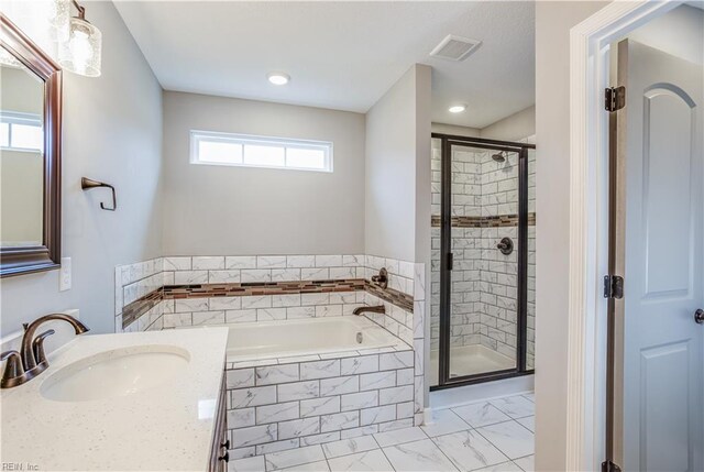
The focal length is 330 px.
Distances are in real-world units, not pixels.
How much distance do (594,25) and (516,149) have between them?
71.0 inches

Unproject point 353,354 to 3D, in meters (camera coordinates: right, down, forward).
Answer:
(0.01, 0.80, 2.23)

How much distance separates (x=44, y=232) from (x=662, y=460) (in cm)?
257

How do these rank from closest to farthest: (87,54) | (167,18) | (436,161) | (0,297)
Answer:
1. (0,297)
2. (87,54)
3. (167,18)
4. (436,161)

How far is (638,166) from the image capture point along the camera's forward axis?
1.25 metres

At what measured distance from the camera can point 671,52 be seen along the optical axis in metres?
1.50

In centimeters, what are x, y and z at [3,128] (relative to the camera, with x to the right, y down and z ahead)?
(-107, -33, 102)

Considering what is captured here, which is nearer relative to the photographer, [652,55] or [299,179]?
[652,55]

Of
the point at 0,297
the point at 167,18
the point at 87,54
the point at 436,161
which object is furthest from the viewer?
the point at 436,161

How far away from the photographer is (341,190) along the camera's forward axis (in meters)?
3.27

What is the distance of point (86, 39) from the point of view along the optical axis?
1.21m

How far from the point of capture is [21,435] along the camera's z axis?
73 centimetres

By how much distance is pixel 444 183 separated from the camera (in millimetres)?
2711

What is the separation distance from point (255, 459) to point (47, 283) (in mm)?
1480

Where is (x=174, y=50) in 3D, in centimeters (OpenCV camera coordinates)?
(-119, -124, 221)

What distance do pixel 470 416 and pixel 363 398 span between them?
2.84ft

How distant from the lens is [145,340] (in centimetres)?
137

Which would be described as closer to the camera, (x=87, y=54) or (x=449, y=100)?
(x=87, y=54)

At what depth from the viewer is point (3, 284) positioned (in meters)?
1.03

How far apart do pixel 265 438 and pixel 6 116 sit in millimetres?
1977

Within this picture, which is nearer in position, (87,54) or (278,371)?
(87,54)

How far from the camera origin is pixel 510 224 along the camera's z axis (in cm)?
304

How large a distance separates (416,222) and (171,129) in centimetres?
222
